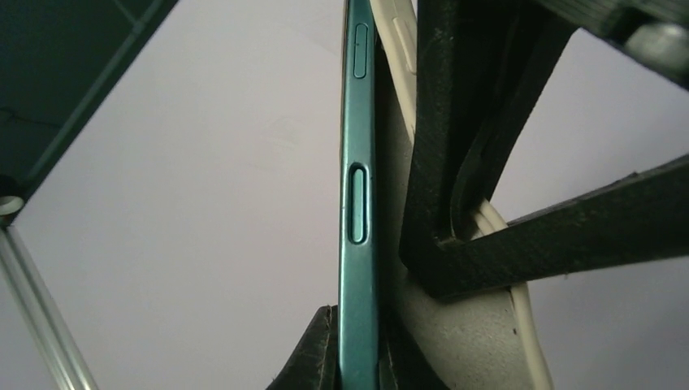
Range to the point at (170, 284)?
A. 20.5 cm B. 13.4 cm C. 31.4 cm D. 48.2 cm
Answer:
D
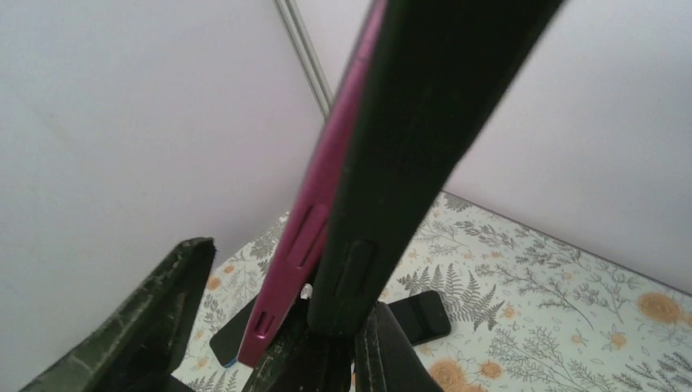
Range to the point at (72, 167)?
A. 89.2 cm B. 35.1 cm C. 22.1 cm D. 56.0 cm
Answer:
D
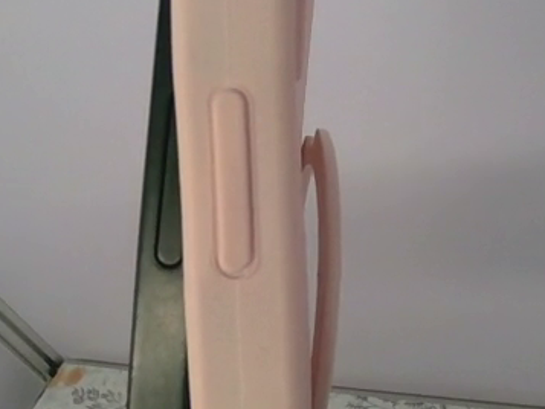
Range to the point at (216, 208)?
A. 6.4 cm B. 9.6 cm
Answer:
A
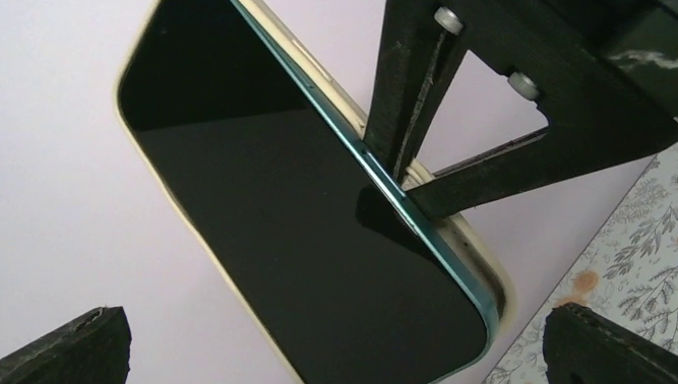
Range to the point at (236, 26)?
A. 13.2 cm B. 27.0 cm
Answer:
A
